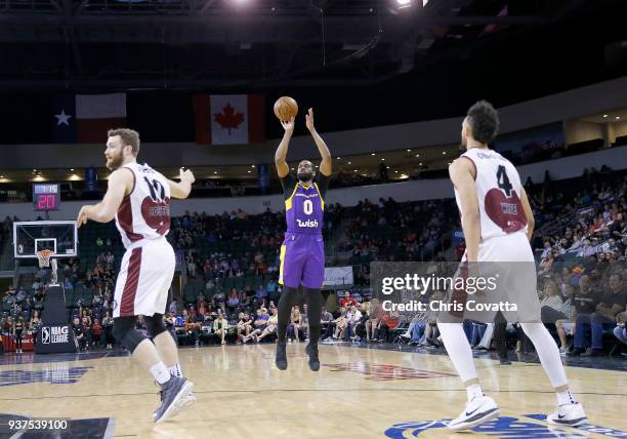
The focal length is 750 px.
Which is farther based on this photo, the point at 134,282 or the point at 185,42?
the point at 185,42

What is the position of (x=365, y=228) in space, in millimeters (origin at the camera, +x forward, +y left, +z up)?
(30188, -2078, -350)

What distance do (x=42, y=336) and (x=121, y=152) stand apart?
14895 millimetres

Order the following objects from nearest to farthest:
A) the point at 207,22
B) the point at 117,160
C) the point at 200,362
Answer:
1. the point at 117,160
2. the point at 200,362
3. the point at 207,22

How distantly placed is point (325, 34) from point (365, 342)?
1110 centimetres

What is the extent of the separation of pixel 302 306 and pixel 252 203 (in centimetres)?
1201

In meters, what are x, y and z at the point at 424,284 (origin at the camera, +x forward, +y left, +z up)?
(16.48, -2.44, -1.43)

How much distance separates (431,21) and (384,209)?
9467 mm

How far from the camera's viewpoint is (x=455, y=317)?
4625 millimetres

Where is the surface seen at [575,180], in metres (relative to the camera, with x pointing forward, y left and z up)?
(25.30, -8.81, 1.33)

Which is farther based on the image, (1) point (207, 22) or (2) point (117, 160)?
(1) point (207, 22)

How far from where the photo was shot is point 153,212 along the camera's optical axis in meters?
5.50

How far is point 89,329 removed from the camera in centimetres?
2145

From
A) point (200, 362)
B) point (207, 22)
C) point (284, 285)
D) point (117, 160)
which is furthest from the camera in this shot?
point (207, 22)

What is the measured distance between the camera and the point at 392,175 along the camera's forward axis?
39281 millimetres

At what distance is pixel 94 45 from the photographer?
29438mm

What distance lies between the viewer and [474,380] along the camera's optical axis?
15.0 feet

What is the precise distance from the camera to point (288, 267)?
7254 millimetres

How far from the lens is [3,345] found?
21.6 m

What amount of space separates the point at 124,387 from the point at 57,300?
1131 centimetres

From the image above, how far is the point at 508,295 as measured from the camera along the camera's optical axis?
464 centimetres

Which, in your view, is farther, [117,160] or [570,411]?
[117,160]

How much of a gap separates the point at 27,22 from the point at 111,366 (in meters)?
13.7
